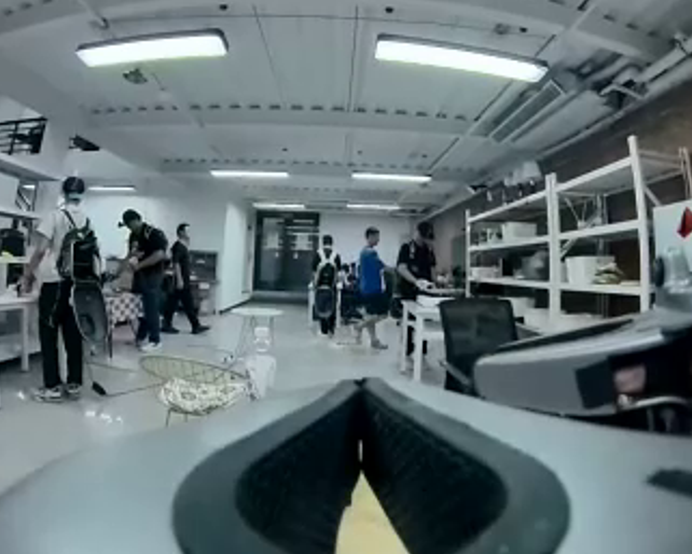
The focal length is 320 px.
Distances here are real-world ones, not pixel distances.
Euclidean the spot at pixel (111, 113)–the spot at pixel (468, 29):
4.33 meters
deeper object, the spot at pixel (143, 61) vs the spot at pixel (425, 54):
The spot at pixel (143, 61)
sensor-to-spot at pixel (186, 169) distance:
4.76 meters
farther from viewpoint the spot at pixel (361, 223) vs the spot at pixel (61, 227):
The spot at pixel (361, 223)
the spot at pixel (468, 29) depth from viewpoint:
1.94 meters
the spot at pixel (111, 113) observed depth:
3.38 meters
